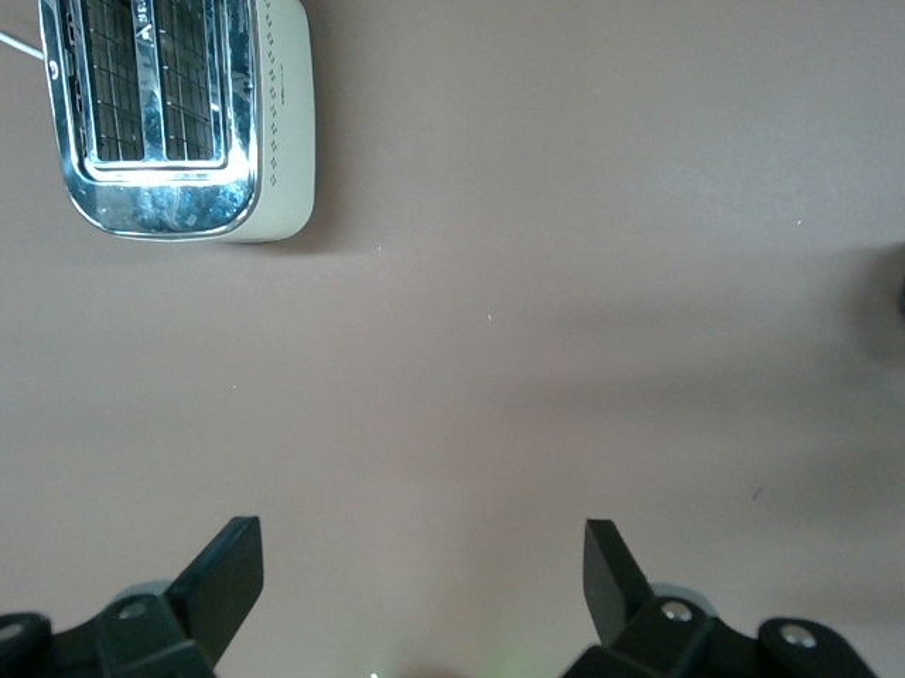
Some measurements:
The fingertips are 0.44 m off the work surface.
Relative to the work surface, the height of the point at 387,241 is 0.00 m.
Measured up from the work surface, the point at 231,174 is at 0.18 m.
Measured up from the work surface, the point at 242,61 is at 0.18 m.
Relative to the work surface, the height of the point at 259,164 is 0.17 m.
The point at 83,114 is 0.17 m above the work surface.
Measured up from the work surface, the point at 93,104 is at 0.17 m.
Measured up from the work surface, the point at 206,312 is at 0.00 m.
